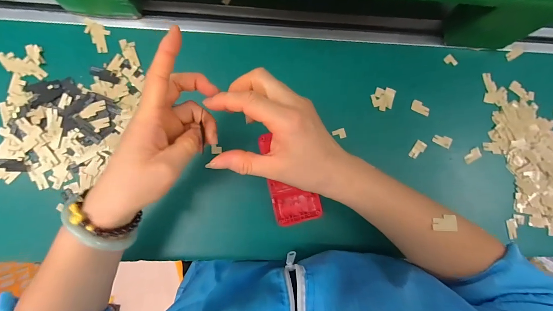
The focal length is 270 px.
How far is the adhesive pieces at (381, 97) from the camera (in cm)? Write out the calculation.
Endpoints: (370, 96), (395, 96)
Actual size ≈ 3.6 cm
Apparent size = 395 - 370 = 25 px
Distance = focal length · actual size / apparent size = 270 · 3.6 / 25 = 38.9 cm
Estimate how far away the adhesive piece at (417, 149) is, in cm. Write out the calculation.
Endpoints: (423, 141), (412, 158)
Actual size ≈ 2.8 cm
Apparent size = √((423 - 412)² + (158 - 141)²) = 20 px
Distance = focal length · actual size / apparent size = 270 · 2.8 / 20 = 37.8 cm
